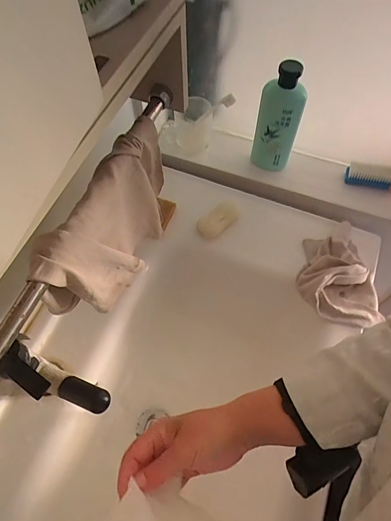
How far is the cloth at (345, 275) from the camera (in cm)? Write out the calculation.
Edges: (334, 228), (375, 325)
True size ≈ 17.6 cm
Size in the image = √((375 − 334)² + (325 − 228)²) = 105 px
Focal length ≈ 360 px
Distance = focal length × true size / size in the image = 360 × 17.6 / 105 = 60.3 cm
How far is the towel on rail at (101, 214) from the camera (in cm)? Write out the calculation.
Edges: (160, 151), (43, 301)
True size ≈ 24.6 cm
Size in the image = √((160 − 43)² + (301 − 151)²) = 190 px
Distance = focal length × true size / size in the image = 360 × 24.6 / 190 = 46.6 cm
